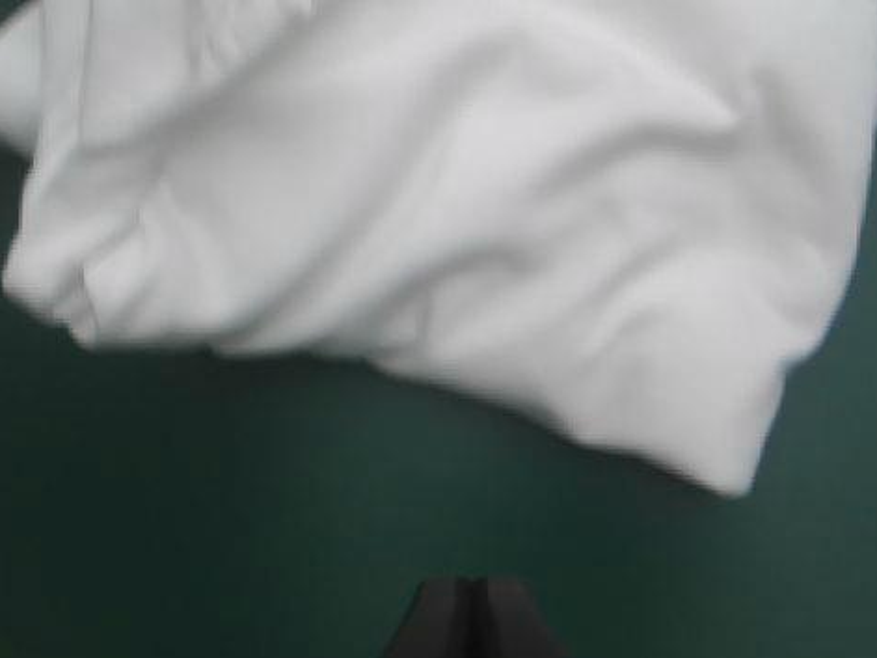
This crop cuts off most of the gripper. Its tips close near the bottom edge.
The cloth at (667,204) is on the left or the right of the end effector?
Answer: right
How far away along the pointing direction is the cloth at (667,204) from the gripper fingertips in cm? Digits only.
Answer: 15.4
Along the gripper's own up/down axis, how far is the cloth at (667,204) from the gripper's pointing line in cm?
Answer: up 3.5
